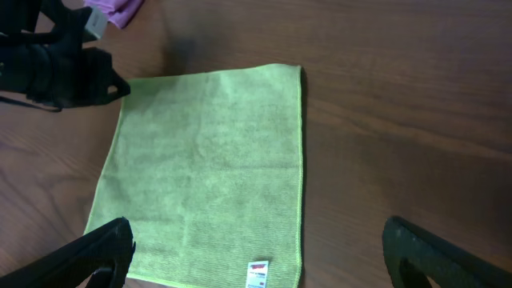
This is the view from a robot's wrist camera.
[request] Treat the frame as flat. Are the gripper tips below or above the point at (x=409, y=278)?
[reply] In the frame, the gripper tips are above the point at (x=409, y=278).
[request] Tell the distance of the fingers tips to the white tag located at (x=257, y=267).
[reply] The white tag located at (x=257, y=267) sits 21.7 cm from the gripper's fingertips.
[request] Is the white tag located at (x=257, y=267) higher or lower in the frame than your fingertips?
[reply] In the frame, the white tag located at (x=257, y=267) appears lower than the fingertips.
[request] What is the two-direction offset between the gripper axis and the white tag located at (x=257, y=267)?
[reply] To line the gripper up with the white tag located at (x=257, y=267) in its own frame, it should move 0.3 cm to the right and 17.3 cm down.
